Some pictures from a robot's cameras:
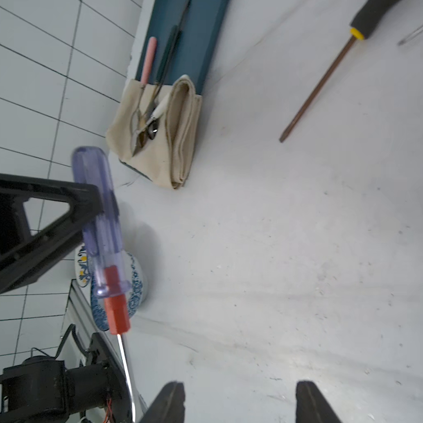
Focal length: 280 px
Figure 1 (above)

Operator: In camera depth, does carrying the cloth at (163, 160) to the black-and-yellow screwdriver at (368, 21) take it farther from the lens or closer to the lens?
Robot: closer
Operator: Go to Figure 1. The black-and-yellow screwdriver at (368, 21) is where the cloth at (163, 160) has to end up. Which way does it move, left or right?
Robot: right
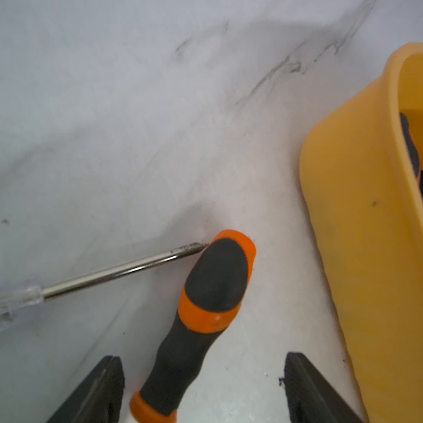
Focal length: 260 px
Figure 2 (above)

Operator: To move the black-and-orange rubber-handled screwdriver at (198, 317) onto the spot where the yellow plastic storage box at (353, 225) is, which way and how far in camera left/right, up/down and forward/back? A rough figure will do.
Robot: 79 millimetres right; 32 millimetres up; 33 millimetres forward
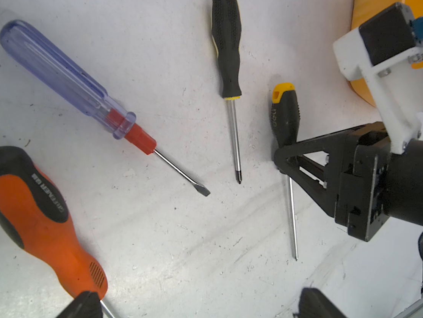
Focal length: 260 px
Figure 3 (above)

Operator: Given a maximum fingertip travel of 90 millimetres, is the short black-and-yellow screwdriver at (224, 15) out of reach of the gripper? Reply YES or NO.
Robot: YES
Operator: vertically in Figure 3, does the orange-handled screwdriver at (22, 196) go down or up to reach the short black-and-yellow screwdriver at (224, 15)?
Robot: up
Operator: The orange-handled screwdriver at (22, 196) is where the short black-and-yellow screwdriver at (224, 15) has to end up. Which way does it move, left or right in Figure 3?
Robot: left
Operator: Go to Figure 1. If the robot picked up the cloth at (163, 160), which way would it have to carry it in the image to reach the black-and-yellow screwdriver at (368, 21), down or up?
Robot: up
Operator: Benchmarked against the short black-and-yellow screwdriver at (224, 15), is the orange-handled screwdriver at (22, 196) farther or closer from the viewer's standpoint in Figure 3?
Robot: closer
